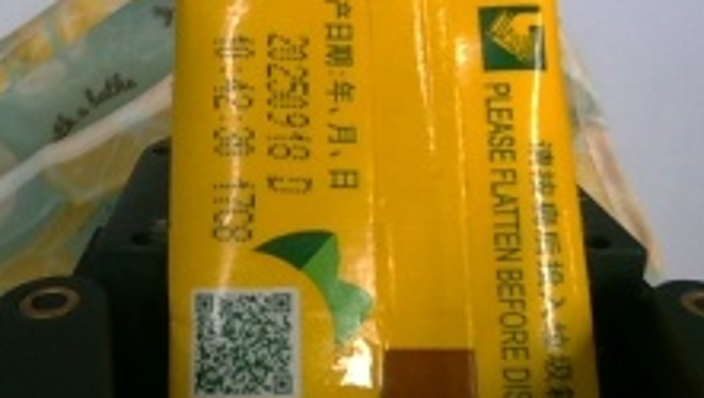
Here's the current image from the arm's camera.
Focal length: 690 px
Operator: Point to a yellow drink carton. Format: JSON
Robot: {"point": [367, 224]}
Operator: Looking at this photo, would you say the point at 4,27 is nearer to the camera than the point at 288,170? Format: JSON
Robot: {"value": false}
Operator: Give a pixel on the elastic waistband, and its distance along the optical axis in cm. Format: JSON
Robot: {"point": null, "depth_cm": null}
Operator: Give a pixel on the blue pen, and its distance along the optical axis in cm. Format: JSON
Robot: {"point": null, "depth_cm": null}
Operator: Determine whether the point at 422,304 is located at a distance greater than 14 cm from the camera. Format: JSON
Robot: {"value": false}
